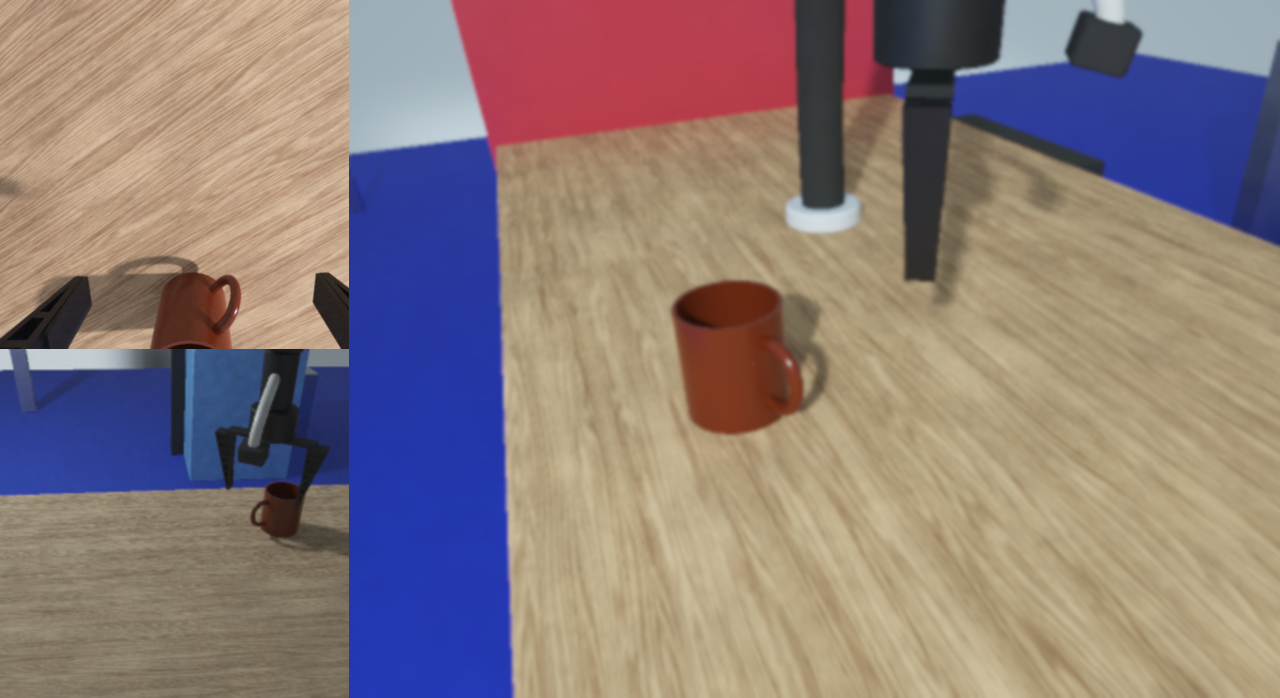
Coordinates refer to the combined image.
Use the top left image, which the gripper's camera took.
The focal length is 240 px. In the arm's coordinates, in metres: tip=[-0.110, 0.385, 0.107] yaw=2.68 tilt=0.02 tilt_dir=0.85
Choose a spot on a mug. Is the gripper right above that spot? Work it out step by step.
Mug: pixel (196, 312)
Where the gripper would land: (200, 192)
Error right in the image ≈ -0.006 m
Error up in the image ≈ -0.099 m
Image right, in the arm's axes = (cos(yaw), sin(yaw)) = (cos(2.68), sin(2.68)) = (-0.895, 0.445)
Image up, in the arm's axes = (-sin(yaw), cos(yaw)) = (-0.445, -0.895)
Move = error right × image right + error up × image up = -0.006 × (-0.895, 0.445) + (-0.099) × (-0.445, -0.895) = (0.049, 0.086) m
New position = tip + move = (-0.110, 0.385) + (0.049, 0.086) = (-0.061, 0.471) m
Distance to move = √(0.049² + 0.086²) = 0.099 m
Lined up (within 0.02 m)? 0.099 ≥ 0.02, so no
